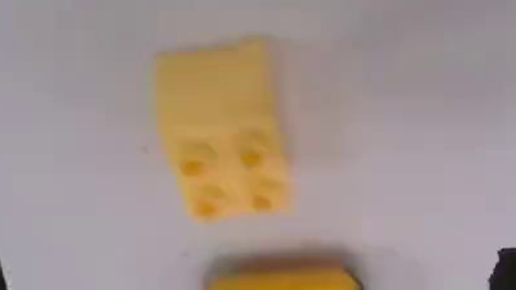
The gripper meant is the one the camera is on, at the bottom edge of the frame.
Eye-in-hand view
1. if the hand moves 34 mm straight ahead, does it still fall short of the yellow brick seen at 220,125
yes
